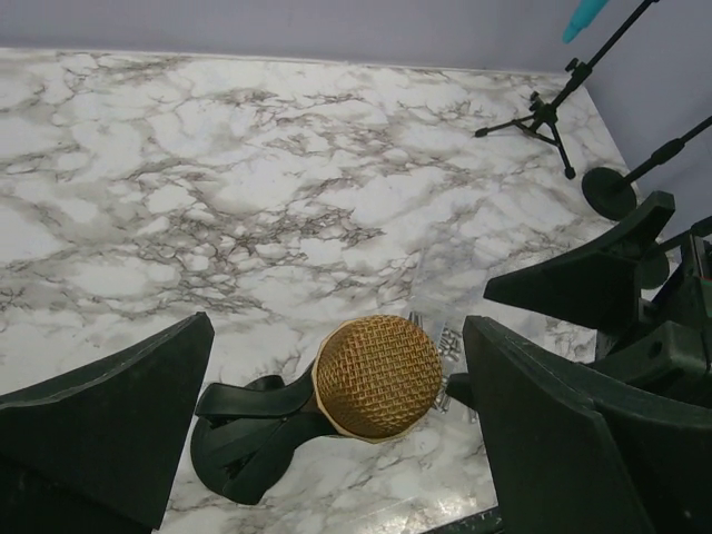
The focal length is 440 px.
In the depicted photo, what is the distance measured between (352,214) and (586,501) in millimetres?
572

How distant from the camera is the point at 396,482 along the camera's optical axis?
1.647 feet

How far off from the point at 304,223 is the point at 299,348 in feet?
0.575

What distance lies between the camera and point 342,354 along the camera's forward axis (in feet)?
0.500

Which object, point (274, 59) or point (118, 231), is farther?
point (274, 59)

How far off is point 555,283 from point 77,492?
0.277 meters

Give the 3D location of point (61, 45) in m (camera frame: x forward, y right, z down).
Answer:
(0.603, -0.416, -0.318)

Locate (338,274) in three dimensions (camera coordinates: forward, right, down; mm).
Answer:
(585, -27, 2)

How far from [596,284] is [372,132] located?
504mm

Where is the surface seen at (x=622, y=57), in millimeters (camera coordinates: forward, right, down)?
(877, 537, -438)

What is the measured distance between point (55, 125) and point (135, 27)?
0.183m

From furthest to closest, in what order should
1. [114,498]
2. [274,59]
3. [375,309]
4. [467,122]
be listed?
[467,122], [274,59], [375,309], [114,498]

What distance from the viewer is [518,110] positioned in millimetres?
829

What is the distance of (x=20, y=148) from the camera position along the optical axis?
1.745 feet

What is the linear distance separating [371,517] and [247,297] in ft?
0.953

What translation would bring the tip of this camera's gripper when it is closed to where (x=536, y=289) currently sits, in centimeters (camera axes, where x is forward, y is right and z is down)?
(14.5, 12.7, -0.7)

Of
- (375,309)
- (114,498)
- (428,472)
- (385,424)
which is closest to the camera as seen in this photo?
(114,498)

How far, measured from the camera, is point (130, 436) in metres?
0.096

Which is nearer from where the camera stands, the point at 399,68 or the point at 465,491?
the point at 465,491

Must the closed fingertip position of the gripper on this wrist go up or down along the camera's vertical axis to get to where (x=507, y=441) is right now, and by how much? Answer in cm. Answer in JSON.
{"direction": "down", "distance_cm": 2.3}

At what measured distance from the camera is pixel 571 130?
85.0 cm

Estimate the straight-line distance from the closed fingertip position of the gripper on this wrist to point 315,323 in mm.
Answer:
406

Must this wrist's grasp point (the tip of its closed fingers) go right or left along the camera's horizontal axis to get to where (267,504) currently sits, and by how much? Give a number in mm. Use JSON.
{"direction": "left", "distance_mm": 90}

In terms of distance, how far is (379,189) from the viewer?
661 mm

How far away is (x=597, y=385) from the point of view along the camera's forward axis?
0.085 metres

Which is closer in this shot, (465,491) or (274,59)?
(465,491)

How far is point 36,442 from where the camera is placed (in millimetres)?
67
